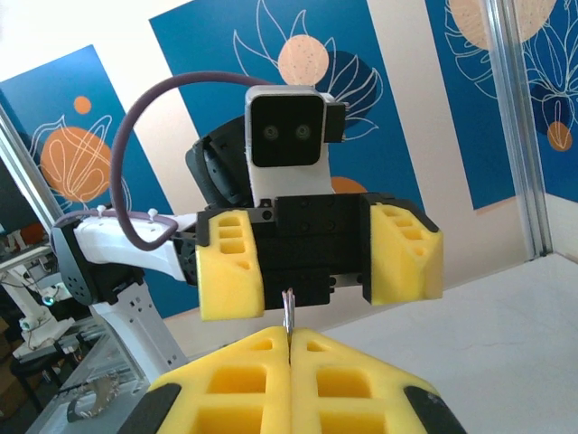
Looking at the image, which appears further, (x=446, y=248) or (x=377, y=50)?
(x=446, y=248)

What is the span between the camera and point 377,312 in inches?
33.09

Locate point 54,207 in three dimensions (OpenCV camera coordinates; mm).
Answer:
(-506, -21, 765)

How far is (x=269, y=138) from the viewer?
198 mm

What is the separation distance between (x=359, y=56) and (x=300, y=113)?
0.601 metres

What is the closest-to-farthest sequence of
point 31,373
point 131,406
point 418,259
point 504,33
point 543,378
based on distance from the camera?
point 418,259
point 543,378
point 504,33
point 131,406
point 31,373

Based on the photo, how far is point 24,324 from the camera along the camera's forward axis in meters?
1.224

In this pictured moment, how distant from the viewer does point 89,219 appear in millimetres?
446

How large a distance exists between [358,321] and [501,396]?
0.326m

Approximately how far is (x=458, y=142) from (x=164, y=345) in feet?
2.300

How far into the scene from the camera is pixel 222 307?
140 mm

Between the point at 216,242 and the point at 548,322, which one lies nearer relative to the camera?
the point at 216,242

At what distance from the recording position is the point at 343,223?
21.2 cm

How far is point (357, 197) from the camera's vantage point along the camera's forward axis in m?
0.213

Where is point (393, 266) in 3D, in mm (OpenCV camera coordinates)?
(52, 24, 173)

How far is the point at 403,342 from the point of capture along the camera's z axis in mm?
689

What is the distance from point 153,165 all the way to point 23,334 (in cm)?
95.4
